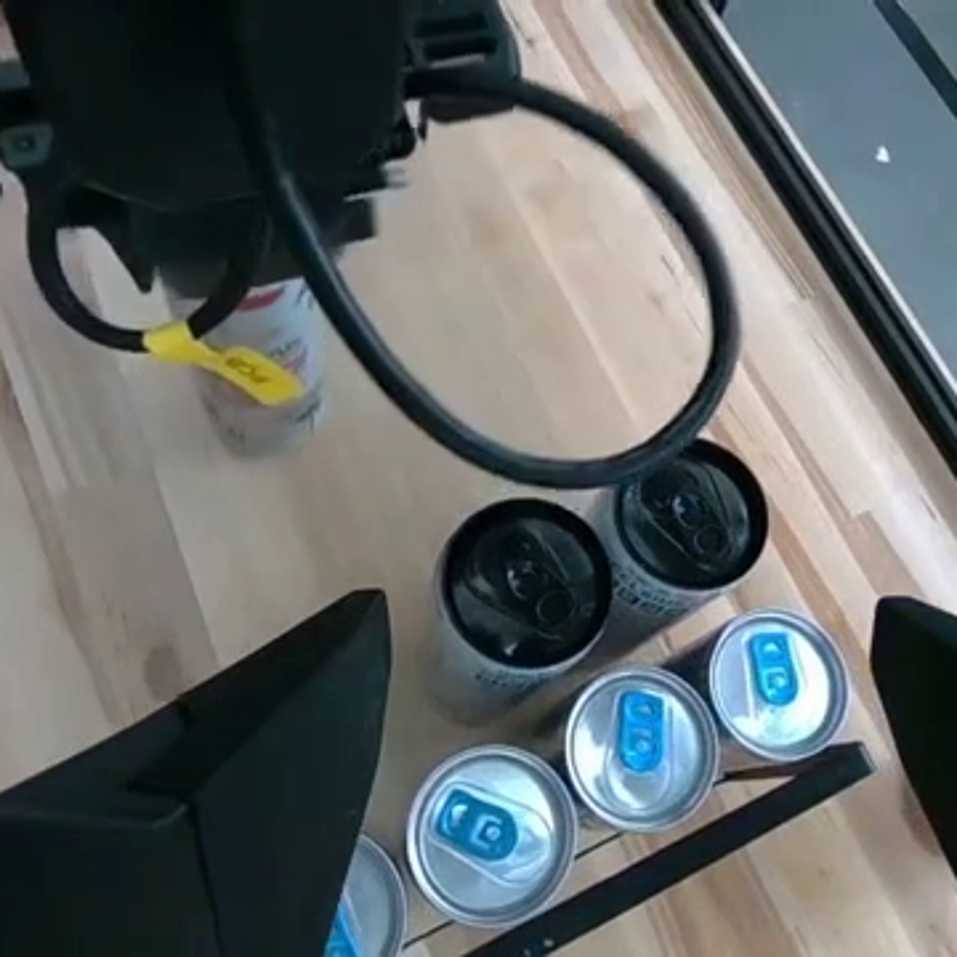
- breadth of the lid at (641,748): 0.051 meters
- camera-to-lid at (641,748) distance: 0.277 meters
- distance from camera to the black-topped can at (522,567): 0.270 meters
